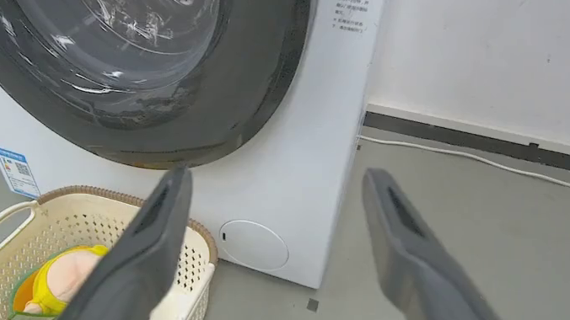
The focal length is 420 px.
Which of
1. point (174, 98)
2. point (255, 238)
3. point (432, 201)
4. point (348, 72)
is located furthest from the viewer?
point (432, 201)

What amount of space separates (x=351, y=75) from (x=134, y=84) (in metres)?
0.277

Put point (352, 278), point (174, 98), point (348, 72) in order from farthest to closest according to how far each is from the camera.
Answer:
point (352, 278)
point (174, 98)
point (348, 72)

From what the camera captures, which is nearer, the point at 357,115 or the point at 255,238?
the point at 357,115

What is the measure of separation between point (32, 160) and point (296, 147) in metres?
0.471

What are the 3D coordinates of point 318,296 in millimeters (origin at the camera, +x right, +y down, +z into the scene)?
(53, 222, 682)

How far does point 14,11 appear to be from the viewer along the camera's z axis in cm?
49.6

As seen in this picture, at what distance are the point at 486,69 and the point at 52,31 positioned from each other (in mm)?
827

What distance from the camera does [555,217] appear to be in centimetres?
86.4

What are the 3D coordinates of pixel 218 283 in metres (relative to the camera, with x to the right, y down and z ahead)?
(-0.111, 0.203, 0.681)

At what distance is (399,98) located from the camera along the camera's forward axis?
0.995 metres

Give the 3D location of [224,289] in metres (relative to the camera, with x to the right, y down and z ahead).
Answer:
(-0.100, 0.211, 0.676)

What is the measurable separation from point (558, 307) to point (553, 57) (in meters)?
0.488

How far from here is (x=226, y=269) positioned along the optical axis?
707 millimetres

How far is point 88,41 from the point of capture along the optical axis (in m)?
0.537

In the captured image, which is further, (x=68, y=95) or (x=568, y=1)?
(x=568, y=1)

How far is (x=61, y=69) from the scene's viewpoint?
20.44 inches

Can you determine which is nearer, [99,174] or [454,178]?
[99,174]

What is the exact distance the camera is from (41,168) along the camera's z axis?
677mm

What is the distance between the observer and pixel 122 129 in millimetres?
505

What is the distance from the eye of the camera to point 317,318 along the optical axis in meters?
0.651

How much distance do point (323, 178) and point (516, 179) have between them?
25.59 inches

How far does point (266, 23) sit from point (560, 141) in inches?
33.83
